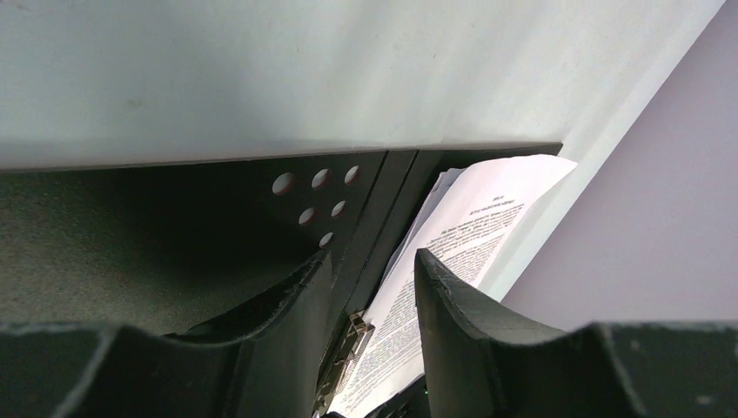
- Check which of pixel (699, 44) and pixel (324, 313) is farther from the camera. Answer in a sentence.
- Pixel (699, 44) sits farther back.
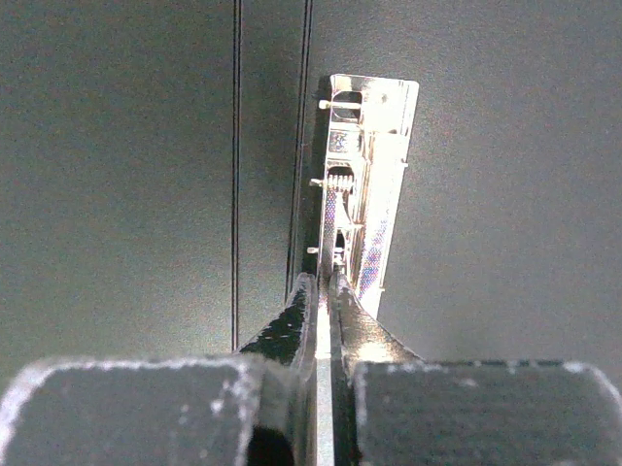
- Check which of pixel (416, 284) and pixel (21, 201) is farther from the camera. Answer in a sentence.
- Pixel (416, 284) sits farther back.
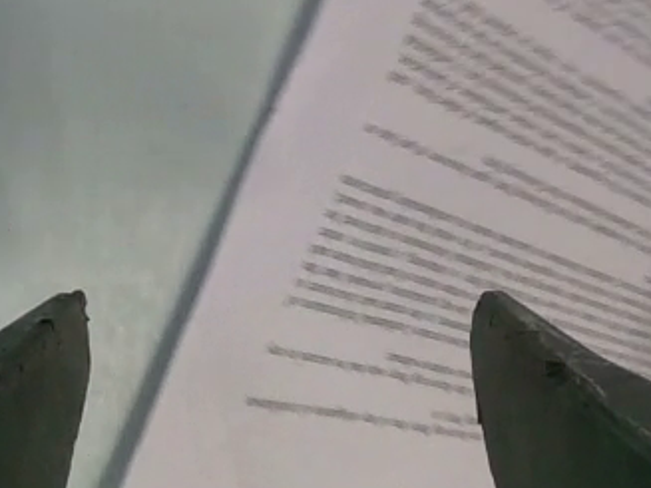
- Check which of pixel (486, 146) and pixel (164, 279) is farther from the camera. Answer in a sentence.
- Pixel (486, 146) sits farther back.
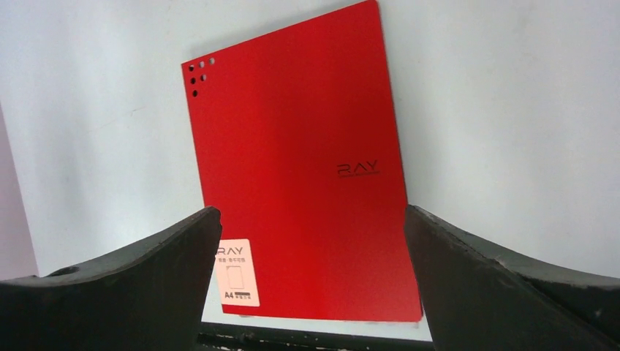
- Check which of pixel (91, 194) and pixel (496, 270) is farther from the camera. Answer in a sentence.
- Pixel (91, 194) sits farther back.
